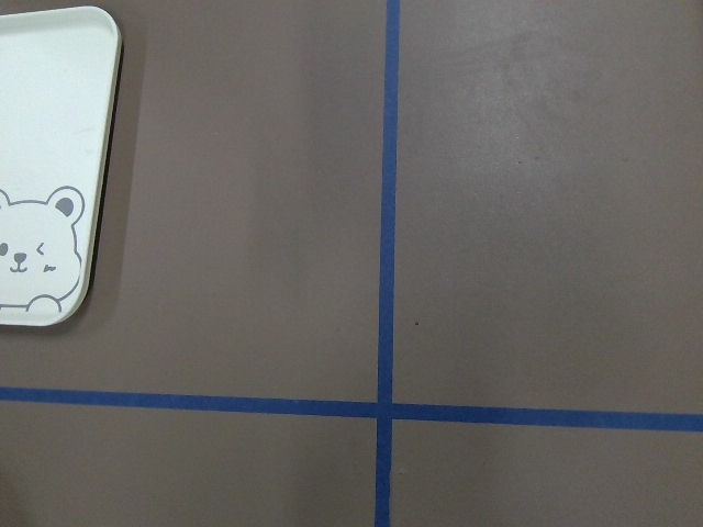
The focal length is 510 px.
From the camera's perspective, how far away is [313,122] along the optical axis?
1.259 feet

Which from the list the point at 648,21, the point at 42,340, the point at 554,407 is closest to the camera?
the point at 554,407

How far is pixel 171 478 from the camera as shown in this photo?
354 millimetres

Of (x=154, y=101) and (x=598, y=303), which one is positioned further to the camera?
(x=154, y=101)

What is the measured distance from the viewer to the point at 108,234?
398 mm

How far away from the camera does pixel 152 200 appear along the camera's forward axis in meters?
0.396

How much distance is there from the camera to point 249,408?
0.353m

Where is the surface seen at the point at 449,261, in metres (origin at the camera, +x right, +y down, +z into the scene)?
(0.066, 0.000, 0.346)

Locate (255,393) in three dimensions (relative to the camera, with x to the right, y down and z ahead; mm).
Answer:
(-68, 92, 354)

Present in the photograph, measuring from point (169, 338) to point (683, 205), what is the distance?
1.188 ft

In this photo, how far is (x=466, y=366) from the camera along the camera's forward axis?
1.087 ft

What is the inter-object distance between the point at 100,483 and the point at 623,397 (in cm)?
35.8

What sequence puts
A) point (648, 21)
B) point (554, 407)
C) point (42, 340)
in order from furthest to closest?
point (42, 340) → point (648, 21) → point (554, 407)

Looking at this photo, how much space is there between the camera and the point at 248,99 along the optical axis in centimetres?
39.7

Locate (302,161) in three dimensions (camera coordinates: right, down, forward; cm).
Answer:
(-3.8, -7.5, 37.9)

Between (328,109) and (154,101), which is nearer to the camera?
(328,109)

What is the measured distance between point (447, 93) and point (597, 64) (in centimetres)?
10.3

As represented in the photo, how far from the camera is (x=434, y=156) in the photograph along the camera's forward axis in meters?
0.361

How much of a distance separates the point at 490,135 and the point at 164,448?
31.9 cm

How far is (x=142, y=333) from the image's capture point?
1.240 ft

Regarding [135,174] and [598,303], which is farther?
[135,174]

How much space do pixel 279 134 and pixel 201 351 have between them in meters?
0.172

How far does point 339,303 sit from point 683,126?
0.842 feet
